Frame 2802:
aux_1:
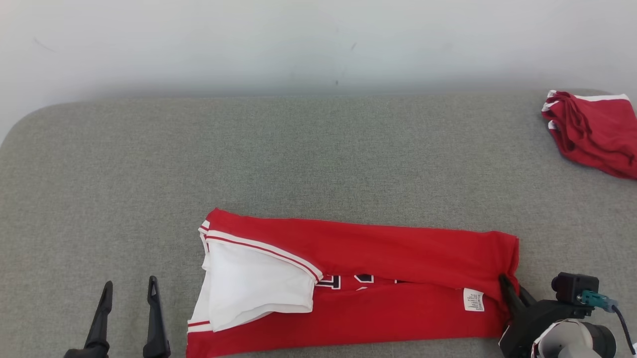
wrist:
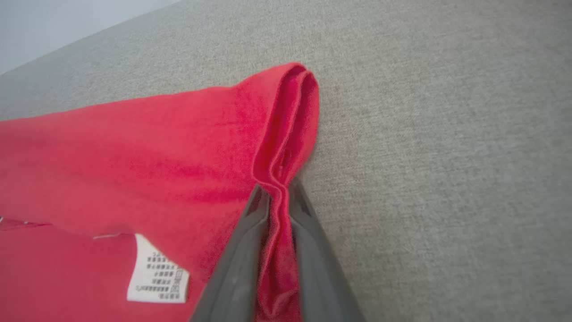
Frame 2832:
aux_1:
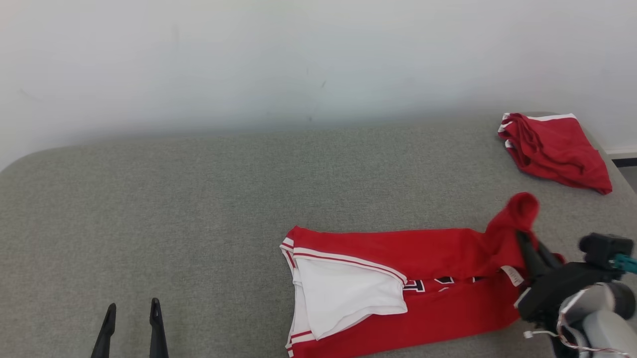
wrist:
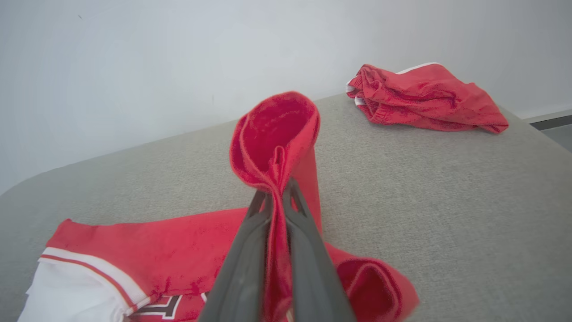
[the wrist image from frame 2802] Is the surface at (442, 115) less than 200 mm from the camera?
yes

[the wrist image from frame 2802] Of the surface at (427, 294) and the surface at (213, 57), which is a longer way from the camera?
the surface at (213, 57)

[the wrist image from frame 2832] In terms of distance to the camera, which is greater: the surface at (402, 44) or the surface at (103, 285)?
the surface at (402, 44)

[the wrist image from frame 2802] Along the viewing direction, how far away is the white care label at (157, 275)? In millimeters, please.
about 96 mm

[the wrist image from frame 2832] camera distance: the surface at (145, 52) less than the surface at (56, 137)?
yes

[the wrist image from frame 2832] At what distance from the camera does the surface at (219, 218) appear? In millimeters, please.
about 237 mm

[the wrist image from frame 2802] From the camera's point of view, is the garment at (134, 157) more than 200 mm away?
no

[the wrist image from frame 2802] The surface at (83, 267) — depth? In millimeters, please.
about 109 mm

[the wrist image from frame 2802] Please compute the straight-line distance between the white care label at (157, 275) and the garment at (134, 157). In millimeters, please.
about 68 mm

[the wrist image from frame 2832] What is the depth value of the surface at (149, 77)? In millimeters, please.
about 519 mm

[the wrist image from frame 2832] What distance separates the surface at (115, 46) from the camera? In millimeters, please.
about 471 mm

